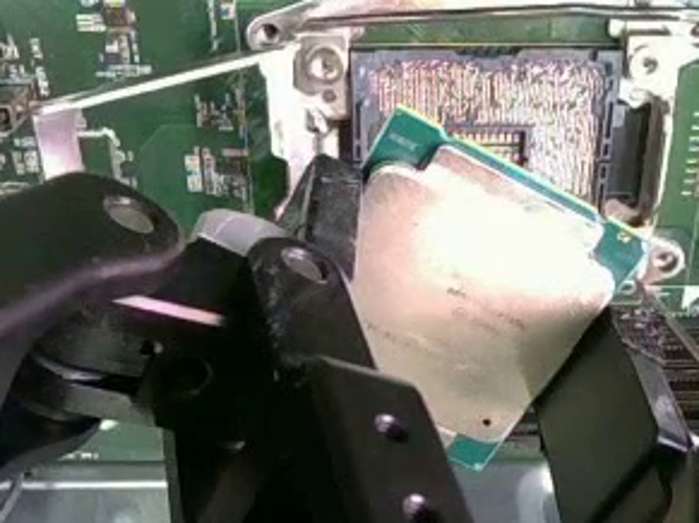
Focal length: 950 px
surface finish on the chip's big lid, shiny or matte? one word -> shiny
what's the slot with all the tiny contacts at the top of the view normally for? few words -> seating a processor
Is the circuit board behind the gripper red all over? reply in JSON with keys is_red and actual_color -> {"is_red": false, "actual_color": "green"}
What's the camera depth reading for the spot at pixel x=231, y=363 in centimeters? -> 11.1 cm
